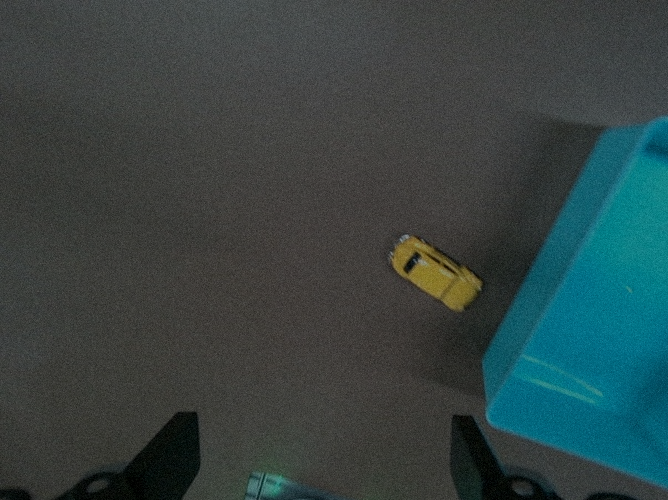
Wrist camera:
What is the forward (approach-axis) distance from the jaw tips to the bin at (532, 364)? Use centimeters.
34.6
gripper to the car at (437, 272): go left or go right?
right
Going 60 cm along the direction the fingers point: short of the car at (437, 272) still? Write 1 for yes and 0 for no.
0
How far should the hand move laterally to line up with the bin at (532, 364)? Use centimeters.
22.8 right
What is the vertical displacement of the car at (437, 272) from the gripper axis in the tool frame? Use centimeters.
1.9 up
